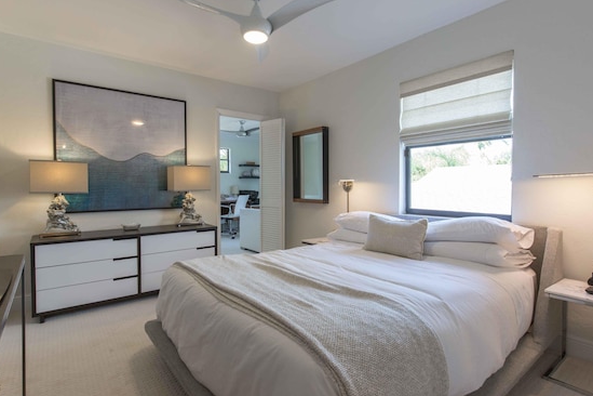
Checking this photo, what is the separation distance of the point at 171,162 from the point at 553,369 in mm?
4042

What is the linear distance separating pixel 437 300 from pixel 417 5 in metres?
2.38

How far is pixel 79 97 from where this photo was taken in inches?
128

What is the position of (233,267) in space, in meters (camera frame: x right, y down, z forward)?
(-0.45, 0.49, 2.21)

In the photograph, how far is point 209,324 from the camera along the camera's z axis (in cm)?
159

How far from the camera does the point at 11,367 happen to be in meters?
2.11

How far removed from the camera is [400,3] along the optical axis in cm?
263

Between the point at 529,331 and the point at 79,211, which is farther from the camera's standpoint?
the point at 79,211

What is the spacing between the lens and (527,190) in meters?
2.62

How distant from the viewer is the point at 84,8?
8.31 feet

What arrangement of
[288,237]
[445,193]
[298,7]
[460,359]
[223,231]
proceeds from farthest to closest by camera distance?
[223,231] → [288,237] → [445,193] → [298,7] → [460,359]

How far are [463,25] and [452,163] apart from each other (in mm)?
1259

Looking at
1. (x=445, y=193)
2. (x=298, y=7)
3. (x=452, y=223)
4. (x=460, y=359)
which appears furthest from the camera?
(x=445, y=193)

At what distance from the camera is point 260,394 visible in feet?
3.92

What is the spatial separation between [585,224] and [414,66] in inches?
78.4

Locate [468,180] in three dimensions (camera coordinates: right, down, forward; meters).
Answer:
(1.63, -0.17, 3.10)

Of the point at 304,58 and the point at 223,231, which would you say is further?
the point at 223,231

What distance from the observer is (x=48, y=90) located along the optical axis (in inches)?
123

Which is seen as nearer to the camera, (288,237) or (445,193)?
(445,193)

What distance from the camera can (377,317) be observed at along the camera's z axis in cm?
139

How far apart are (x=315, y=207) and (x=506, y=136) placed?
240 cm

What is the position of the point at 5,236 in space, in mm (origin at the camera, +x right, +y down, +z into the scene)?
(-2847, 375, 2951)

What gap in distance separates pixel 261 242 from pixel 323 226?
1.10 metres
